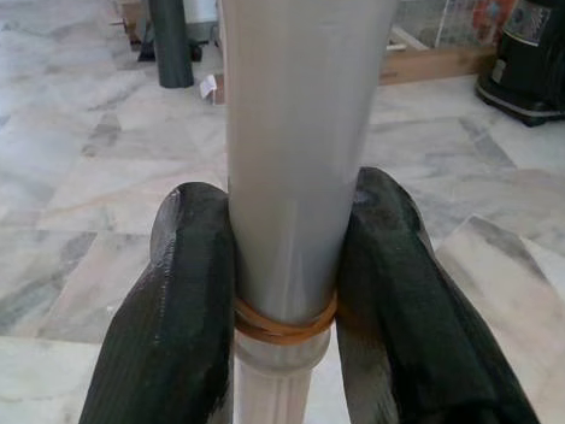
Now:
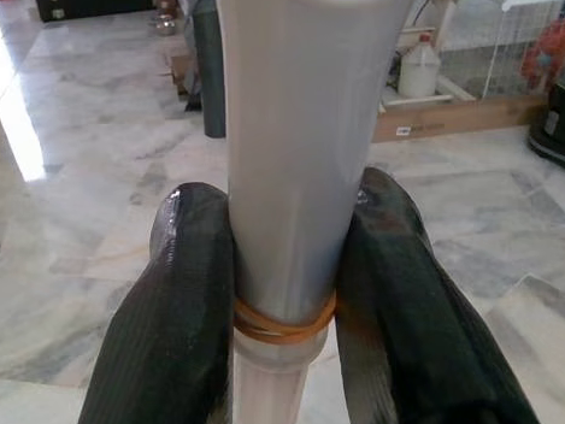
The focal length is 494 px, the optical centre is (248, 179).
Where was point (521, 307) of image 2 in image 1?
[465, 245]
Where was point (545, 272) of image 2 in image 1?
[488, 212]
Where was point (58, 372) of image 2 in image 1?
[13, 324]
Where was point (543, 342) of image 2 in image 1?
[485, 276]
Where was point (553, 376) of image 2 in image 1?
[492, 306]
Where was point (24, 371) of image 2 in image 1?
out of view
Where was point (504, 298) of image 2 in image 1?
[450, 236]
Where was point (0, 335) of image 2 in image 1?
out of view
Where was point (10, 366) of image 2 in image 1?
out of view
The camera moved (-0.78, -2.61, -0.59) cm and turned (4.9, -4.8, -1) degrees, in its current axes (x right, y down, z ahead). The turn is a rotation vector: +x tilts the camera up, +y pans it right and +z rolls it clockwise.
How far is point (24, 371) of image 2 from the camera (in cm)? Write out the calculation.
Match in image 1: out of view, so can't triangulate
Depth ≈ 101.5 cm
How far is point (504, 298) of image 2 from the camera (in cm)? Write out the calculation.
Match in image 1: (450, 236)
Lens distortion: small
Without the rotation = (450, 236) rotated by (-4.9, 4.8, 1) degrees = (502, 287)
Parallax in y = 287 - 298 = -11 px
Pixels from centre = 287 - 179 = 108 px
Depth = (focal length * move down - pixels from centre * move ahead) / parallax = (494 * (-2.61) - 108 * (-0.59)) / (-11) = (-1289.34 - (-63.72)) / (-11) = -1225.62 / (-11) = 111.4 cm
